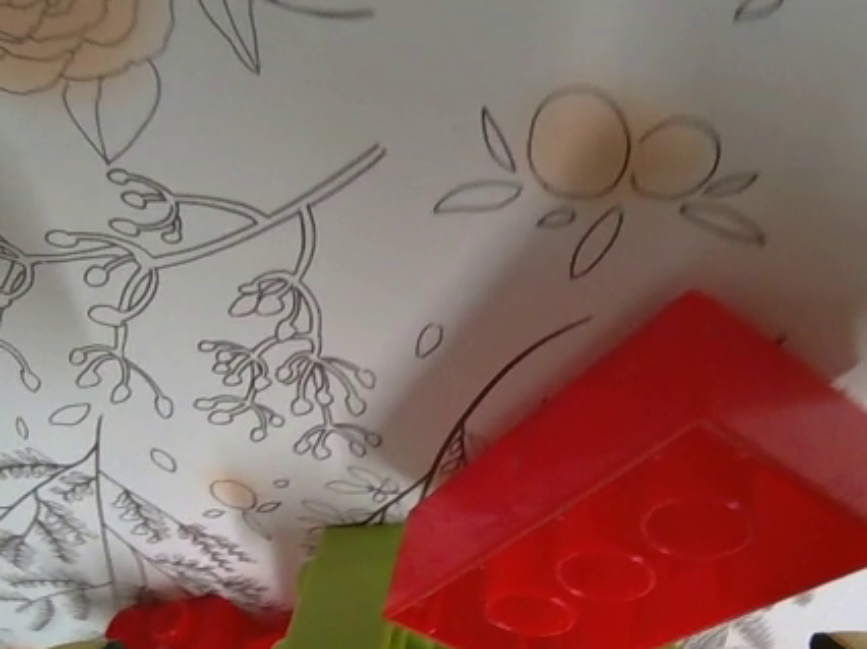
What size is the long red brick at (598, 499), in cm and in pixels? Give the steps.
True size ~ 6.7 cm
Opposite edges: (393, 580), (854, 400)
Size in pixels = sqrt((854 - 393)**2 + (580 - 400)**2) = 495 px
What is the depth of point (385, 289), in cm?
10.3
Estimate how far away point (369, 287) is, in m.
0.103
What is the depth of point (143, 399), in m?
0.129
